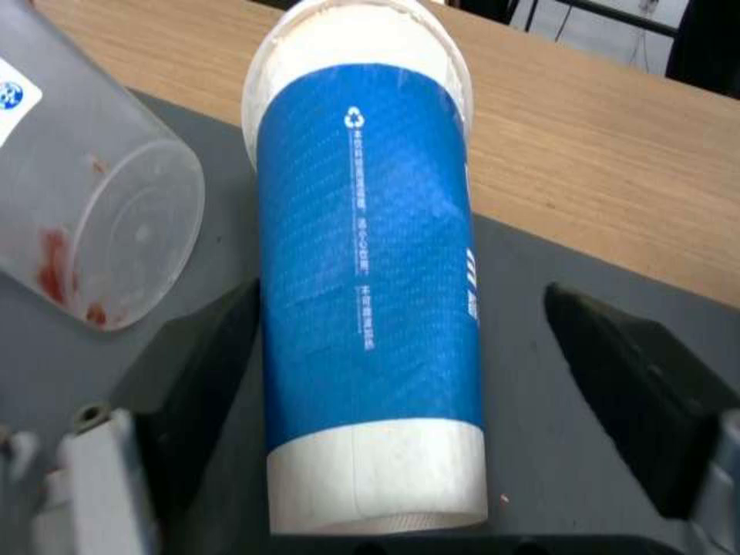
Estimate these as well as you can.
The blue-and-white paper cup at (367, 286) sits 9.5 cm from the camera.
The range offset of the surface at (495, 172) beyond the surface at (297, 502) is 15.4 cm.
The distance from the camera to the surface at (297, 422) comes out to 9.1 cm.
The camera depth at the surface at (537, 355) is 17.0 cm.
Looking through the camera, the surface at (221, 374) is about 9.6 cm away.
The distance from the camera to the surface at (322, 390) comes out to 9.0 cm.
